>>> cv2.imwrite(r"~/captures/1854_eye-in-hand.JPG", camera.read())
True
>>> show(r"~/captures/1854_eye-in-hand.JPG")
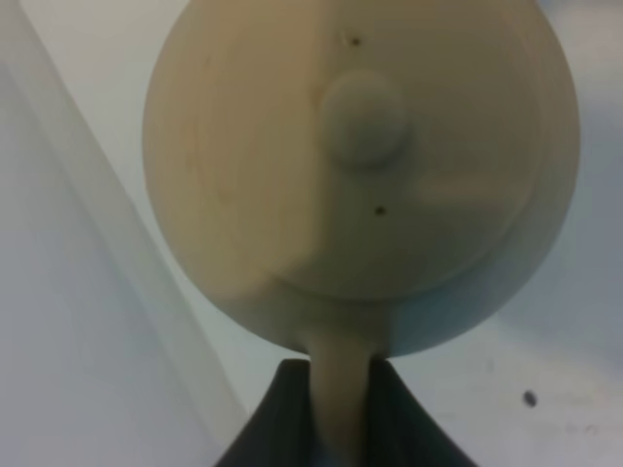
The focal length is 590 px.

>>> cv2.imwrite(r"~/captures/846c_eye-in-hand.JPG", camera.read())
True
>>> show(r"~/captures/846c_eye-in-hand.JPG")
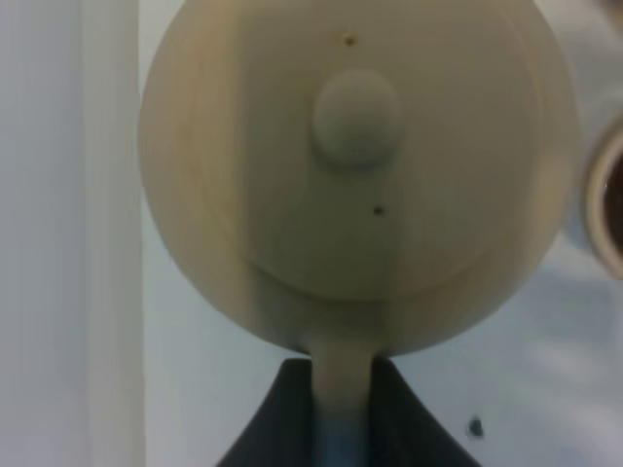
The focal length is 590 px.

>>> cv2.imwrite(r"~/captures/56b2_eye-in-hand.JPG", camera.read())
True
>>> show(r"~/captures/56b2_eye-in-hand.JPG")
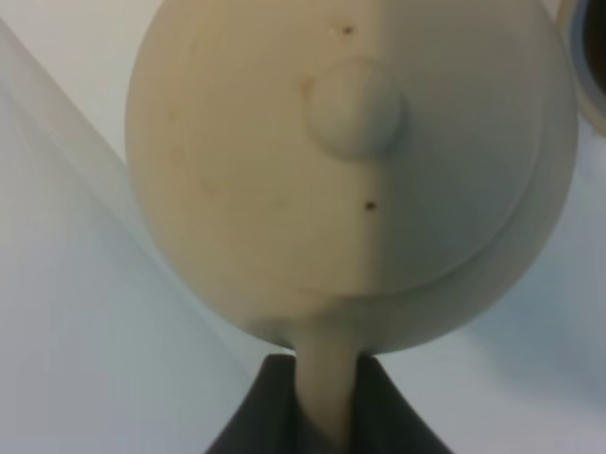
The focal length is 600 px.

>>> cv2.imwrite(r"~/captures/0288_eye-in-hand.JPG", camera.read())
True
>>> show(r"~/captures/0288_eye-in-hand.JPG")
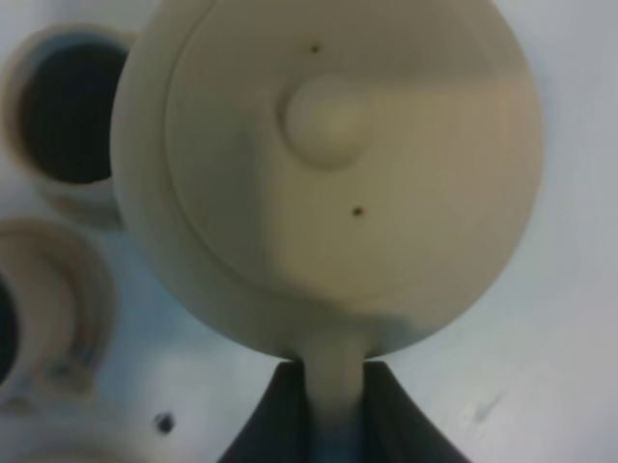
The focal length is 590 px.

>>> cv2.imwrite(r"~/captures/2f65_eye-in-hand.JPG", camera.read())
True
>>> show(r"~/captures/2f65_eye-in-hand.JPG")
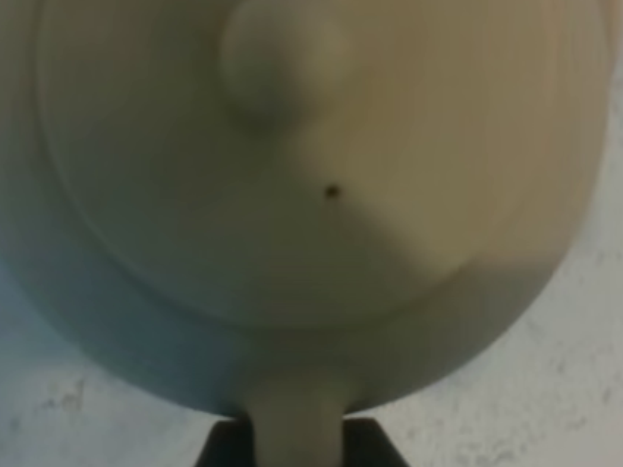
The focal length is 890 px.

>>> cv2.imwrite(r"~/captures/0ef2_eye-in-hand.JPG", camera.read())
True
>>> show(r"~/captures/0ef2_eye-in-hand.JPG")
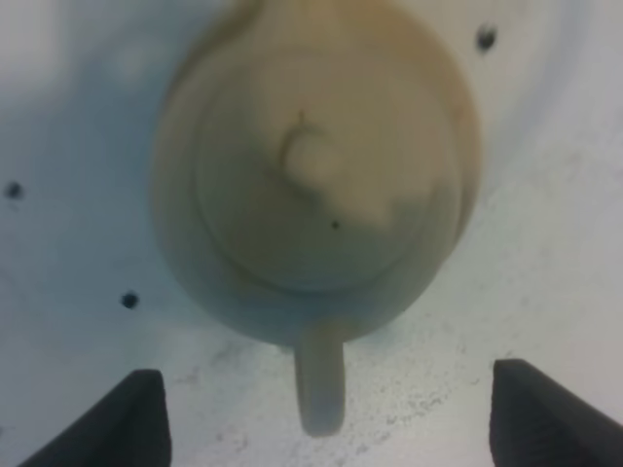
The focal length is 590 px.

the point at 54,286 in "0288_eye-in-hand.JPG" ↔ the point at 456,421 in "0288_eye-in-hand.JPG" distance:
15.3 cm.
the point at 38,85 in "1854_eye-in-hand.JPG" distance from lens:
35.8 cm.
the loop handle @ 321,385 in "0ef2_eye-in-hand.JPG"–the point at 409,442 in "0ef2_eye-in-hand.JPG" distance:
3.8 cm.
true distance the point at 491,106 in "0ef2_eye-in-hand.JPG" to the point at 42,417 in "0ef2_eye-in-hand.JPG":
18.6 cm.
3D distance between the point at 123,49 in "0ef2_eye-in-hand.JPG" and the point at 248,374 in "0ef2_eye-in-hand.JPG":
11.8 cm.
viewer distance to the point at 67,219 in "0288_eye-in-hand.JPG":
22.5 cm.
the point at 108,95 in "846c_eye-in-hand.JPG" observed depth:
34.2 cm.
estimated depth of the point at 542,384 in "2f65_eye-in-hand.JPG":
18.3 cm.
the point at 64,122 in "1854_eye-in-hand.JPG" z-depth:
36.1 cm.
